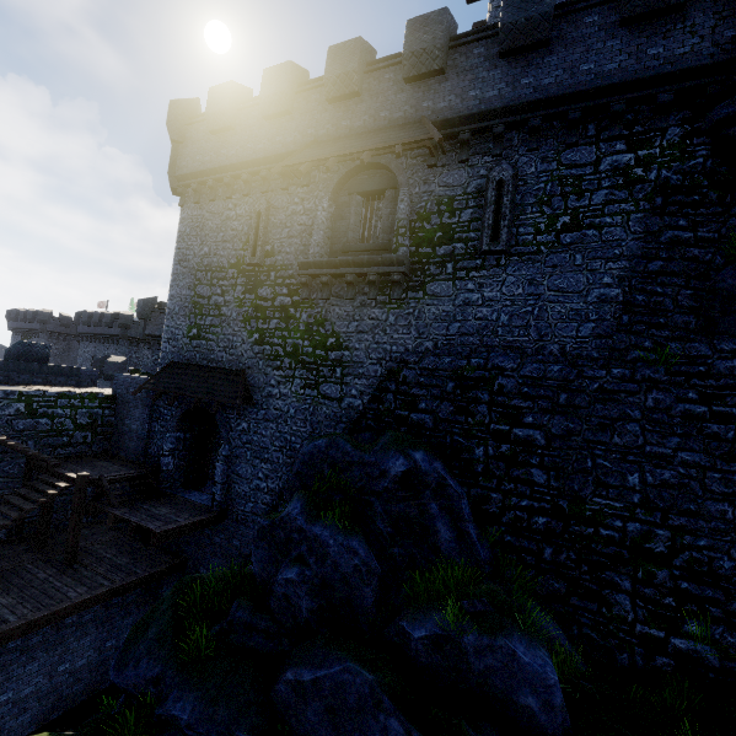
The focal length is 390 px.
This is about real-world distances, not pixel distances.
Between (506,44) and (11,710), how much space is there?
24.2 metres

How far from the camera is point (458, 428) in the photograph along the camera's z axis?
11.2 metres

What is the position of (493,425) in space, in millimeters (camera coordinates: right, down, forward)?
(3384, 1569, 10734)

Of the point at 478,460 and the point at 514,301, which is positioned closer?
the point at 478,460

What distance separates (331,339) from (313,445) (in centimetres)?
431

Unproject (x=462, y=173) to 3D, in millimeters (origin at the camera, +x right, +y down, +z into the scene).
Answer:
(2951, -6091, 12490)

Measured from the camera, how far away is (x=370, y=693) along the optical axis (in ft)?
21.9

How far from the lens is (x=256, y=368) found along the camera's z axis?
15287mm

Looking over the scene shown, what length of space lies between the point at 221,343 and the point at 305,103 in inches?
387

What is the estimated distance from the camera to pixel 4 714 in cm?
1104

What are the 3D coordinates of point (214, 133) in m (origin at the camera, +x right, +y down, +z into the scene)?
(-6.68, -10.17, 17.00)

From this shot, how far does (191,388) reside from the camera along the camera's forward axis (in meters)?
15.8

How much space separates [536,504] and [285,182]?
1420 cm

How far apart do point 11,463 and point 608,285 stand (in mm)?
21683

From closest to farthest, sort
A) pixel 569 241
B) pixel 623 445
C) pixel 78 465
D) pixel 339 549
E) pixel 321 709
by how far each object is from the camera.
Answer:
pixel 321 709 < pixel 339 549 < pixel 623 445 < pixel 569 241 < pixel 78 465

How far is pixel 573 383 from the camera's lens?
1027 cm

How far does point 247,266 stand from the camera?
16.0 meters

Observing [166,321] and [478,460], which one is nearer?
[478,460]

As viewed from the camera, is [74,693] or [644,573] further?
[74,693]

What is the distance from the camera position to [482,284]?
1187 centimetres

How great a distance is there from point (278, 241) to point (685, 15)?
13.2 metres

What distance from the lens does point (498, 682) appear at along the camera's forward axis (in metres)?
6.90

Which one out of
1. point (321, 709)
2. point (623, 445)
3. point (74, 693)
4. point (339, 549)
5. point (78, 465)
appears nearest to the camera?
point (321, 709)
